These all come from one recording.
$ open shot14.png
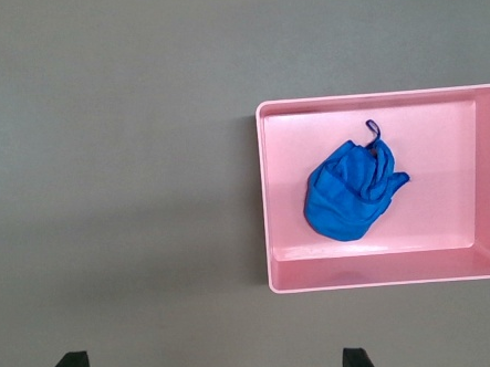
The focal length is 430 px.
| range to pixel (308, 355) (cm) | 66 |
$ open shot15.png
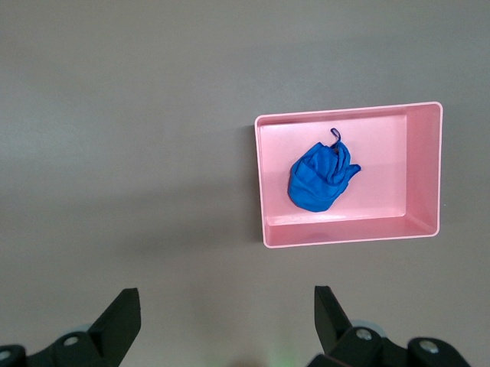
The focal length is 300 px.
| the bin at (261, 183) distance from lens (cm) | 55 |
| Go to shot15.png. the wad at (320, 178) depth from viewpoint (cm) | 60 |
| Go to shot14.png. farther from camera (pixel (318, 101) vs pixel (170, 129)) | pixel (170, 129) |
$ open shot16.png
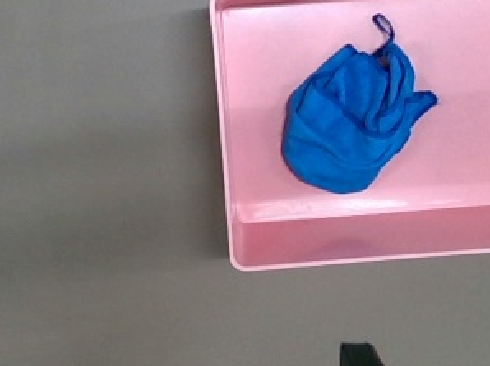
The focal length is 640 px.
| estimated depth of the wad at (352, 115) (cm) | 61 |
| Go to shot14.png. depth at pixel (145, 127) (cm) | 62 |
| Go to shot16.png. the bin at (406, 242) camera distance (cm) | 59 |
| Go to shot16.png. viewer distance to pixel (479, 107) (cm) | 64 |
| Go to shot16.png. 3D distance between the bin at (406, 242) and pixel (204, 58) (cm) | 25 |
